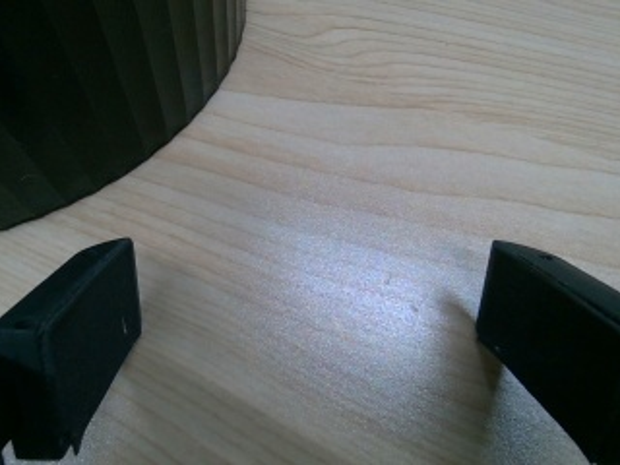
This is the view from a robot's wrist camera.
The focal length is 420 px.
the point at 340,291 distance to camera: 105 millimeters
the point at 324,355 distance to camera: 97 millimeters
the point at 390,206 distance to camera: 118 millimeters
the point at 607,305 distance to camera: 66 millimeters
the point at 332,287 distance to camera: 106 millimeters
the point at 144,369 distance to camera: 92 millimeters
